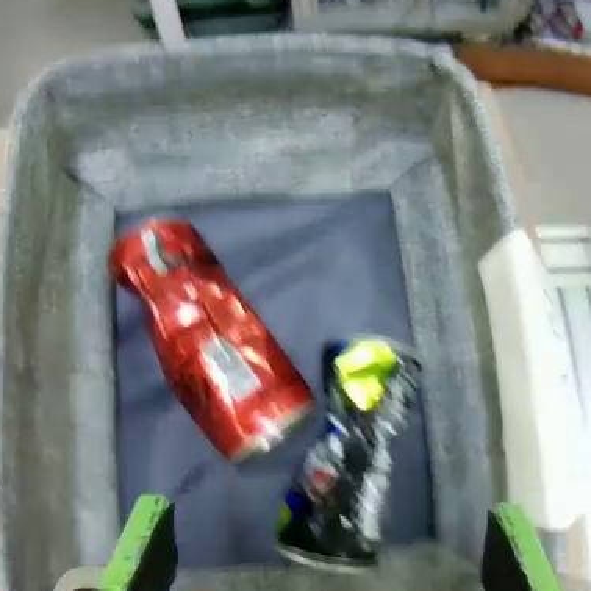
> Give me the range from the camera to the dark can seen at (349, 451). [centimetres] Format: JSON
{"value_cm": 24.6}
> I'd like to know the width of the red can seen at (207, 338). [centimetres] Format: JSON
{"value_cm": 5.0}
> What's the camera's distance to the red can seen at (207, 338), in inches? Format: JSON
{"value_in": 10.0}
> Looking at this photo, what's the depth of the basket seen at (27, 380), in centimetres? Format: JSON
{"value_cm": 23.1}
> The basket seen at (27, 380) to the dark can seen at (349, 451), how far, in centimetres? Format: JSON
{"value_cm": 14.5}
